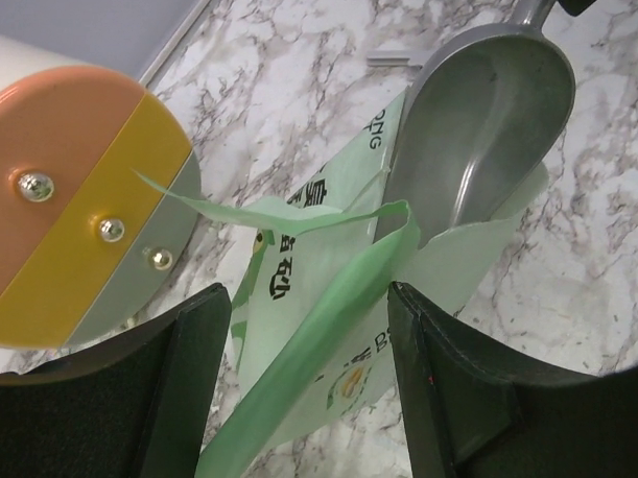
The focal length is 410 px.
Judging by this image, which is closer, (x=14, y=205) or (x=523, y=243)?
(x=14, y=205)

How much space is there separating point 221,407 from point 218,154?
29.4 cm

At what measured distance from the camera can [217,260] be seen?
0.46 metres

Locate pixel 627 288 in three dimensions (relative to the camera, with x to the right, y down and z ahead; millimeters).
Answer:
(292, 47, 377)

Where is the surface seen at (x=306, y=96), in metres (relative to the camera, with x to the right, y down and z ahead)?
(-0.016, -0.181, 0.520)

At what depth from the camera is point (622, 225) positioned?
1.304ft

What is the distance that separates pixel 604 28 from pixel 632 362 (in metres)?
0.39

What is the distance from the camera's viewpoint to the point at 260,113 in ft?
1.72

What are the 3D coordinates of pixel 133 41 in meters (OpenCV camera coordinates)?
(-0.255, -0.271, 0.562)

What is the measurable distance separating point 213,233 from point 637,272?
1.439 ft

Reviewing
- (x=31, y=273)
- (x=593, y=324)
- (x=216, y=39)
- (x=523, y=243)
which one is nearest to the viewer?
(x=31, y=273)

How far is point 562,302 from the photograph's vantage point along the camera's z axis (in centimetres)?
38.4

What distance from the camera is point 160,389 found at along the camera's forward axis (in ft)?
0.29

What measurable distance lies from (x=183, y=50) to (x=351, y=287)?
56.6cm

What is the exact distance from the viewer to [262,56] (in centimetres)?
55.7

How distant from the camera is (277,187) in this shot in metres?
0.48

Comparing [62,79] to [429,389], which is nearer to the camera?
[429,389]

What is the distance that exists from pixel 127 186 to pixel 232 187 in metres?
0.16

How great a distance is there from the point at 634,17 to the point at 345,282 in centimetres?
56.5

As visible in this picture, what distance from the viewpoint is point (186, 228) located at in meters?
0.44

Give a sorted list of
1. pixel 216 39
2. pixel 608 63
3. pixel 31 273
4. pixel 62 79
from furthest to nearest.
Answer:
1. pixel 216 39
2. pixel 608 63
3. pixel 31 273
4. pixel 62 79

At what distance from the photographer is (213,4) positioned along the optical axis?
2.004 feet

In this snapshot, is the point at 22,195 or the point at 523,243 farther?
the point at 523,243
